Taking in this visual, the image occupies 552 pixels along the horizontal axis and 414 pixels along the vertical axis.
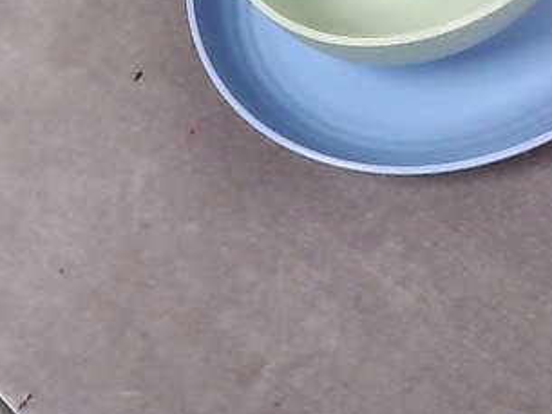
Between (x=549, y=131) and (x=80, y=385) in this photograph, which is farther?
(x=80, y=385)

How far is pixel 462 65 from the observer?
34.1cm

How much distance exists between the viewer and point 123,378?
1.109 feet

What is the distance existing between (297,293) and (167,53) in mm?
134

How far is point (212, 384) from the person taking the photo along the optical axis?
1.074ft

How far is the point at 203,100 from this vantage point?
37.2cm

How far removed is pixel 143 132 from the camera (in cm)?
37.5

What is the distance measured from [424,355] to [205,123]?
0.140 metres

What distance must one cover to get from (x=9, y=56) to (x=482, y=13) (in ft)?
0.788

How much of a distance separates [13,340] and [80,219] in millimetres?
63

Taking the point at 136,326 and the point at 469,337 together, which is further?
the point at 136,326

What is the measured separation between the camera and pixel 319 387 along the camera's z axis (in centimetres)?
31.5

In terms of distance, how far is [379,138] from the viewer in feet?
1.104

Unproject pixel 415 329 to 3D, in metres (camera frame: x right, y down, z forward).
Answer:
(0.052, 0.047, 0.313)

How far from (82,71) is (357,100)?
0.452ft

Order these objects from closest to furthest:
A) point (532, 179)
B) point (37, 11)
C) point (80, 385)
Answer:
point (532, 179), point (80, 385), point (37, 11)

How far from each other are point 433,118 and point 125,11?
6.32 inches

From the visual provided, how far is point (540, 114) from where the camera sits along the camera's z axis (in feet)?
1.041

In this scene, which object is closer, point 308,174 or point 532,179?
point 532,179

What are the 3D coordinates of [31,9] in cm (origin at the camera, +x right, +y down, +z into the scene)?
(-12.5, -10.1, 41.5)

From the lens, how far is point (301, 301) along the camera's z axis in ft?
1.080

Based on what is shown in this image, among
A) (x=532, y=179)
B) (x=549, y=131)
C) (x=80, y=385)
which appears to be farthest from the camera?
(x=80, y=385)

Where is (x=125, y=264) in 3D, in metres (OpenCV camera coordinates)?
(-0.066, 0.025, 0.355)
